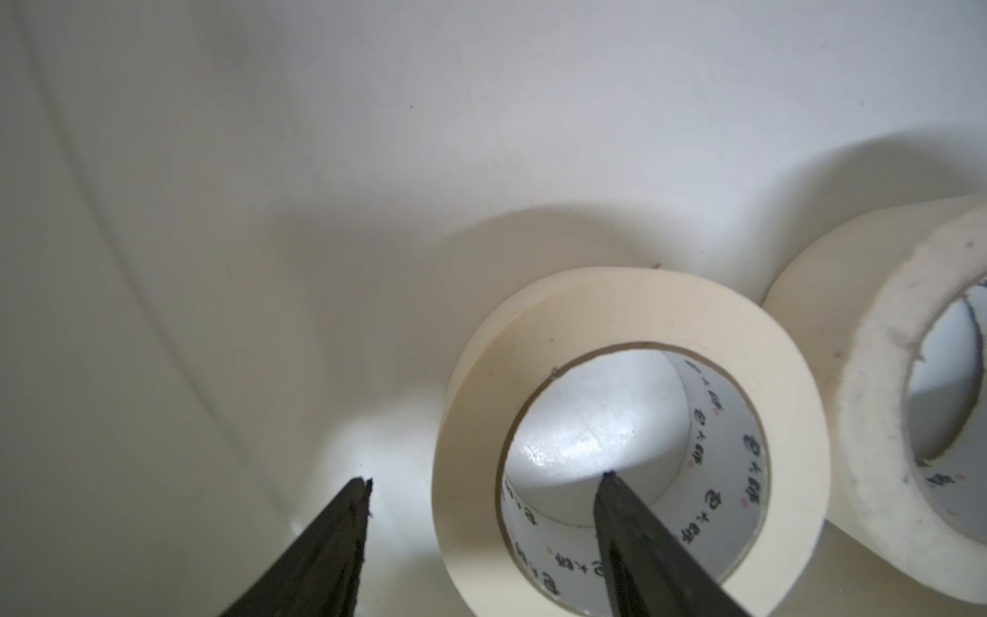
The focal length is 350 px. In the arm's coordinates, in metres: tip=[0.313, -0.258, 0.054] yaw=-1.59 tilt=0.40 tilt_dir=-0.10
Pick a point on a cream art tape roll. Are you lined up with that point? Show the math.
Cream art tape roll: pixel (885, 279)
Going straight down, the gripper lands at: (490, 493)
Offset right in the picture ≈ 0.109 m
Offset up in the picture ≈ 0.056 m
Picture right, in the arm's axes = (cos(yaw), sin(yaw)) = (cos(-1.59), sin(-1.59)) = (-0.019, -1.000)
Picture up, in the arm's axes = (-sin(yaw), cos(yaw)) = (1.000, -0.019)
Move = offset right × picture right + offset up × picture up = 0.109 × (-0.019, -1.000) + 0.056 × (1.000, -0.019) = (0.054, -0.110) m
Goal = tip + move = (0.313, -0.258) + (0.054, -0.110) = (0.367, -0.368) m
Distance to move = √(0.054² + (-0.110)²) = 0.123 m
Lined up (within 0.02 m)? 0.123 ≥ 0.02, so no
